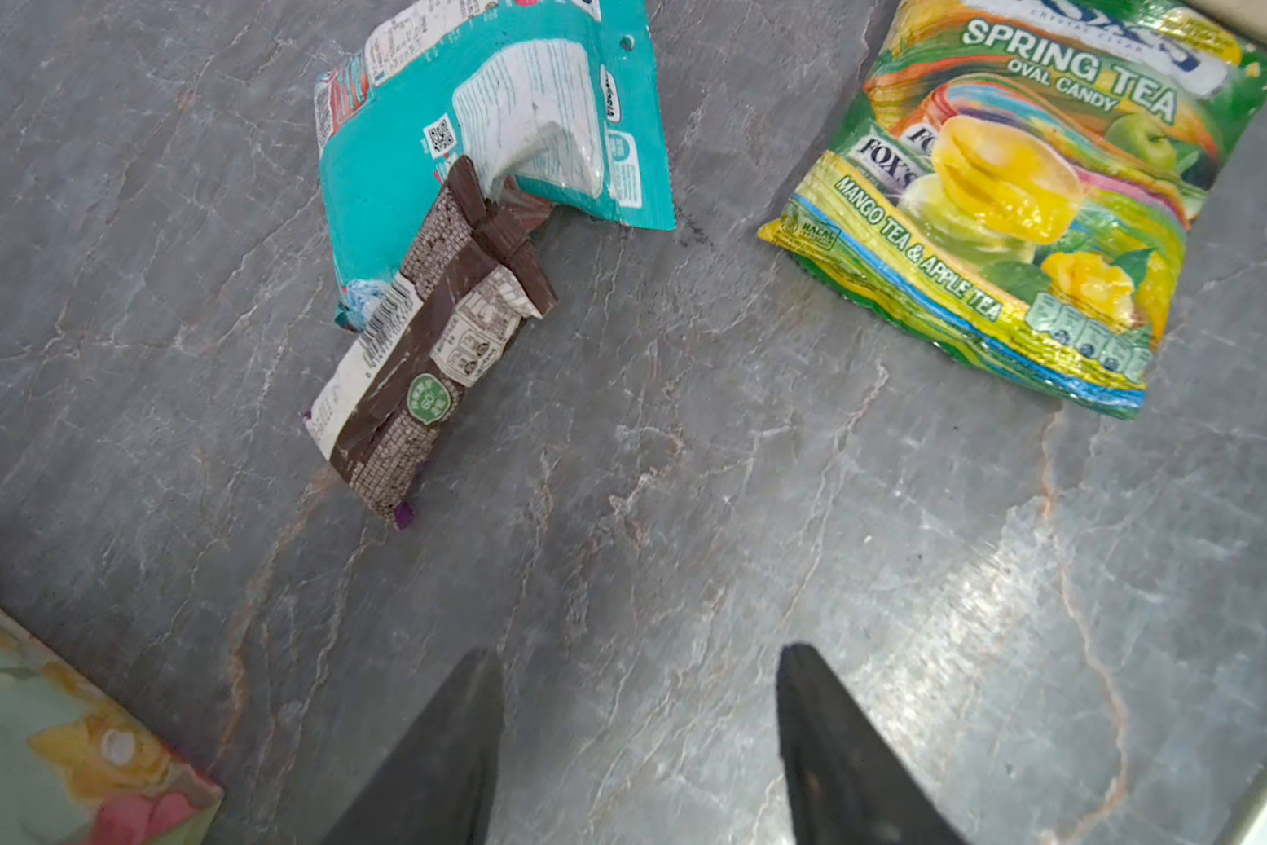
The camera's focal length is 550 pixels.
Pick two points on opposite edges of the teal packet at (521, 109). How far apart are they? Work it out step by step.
True size ~ 14.2 cm
Edges: (320, 176), (655, 65)
Size in the image = sqrt((655 - 320)**2 + (176 - 65)**2) = 353 px
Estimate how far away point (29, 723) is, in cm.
18.1
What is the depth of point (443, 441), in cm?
22.5
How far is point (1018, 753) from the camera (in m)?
0.175
